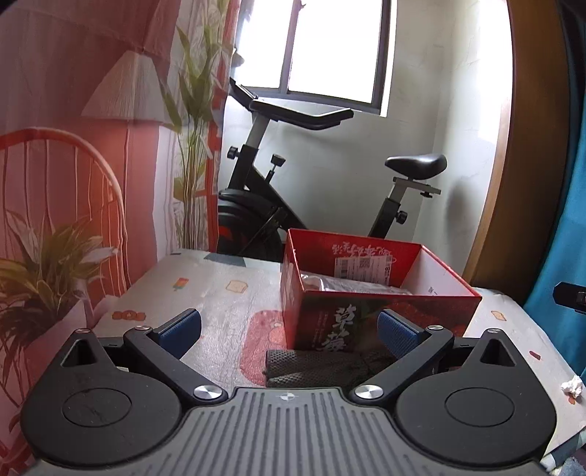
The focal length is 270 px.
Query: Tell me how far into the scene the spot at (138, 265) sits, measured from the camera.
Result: 517 millimetres
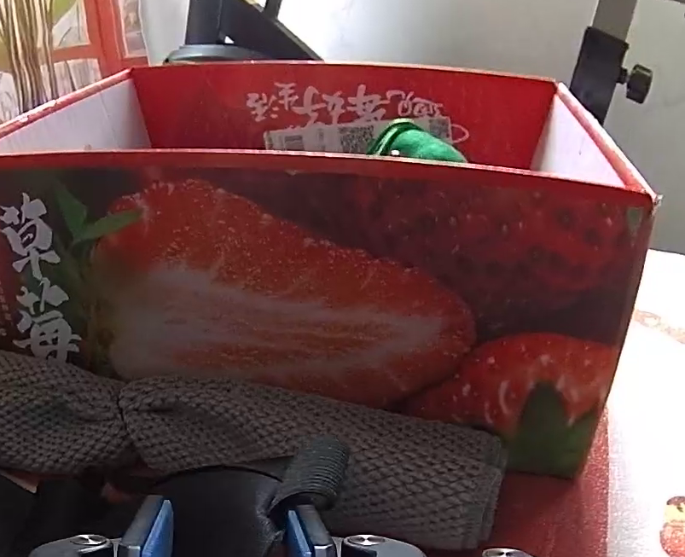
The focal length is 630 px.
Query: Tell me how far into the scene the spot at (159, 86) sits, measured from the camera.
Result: 446 millimetres
